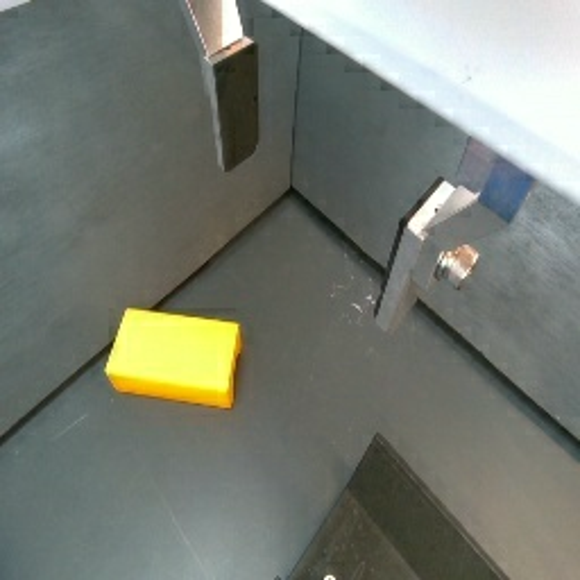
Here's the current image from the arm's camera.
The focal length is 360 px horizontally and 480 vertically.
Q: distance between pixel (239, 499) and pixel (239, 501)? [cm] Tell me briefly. approx 0.1 centimeters
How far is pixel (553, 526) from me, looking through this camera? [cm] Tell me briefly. I'd estimate 25.6 centimeters.
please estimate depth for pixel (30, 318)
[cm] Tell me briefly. Roughly 28.3 centimeters from the viewpoint.
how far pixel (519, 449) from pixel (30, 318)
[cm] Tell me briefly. Best guess: 40.1 centimeters.
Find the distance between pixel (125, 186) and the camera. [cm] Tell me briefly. I'd estimate 31.7 centimeters.
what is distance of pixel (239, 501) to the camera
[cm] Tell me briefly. Roughly 26.3 centimeters.
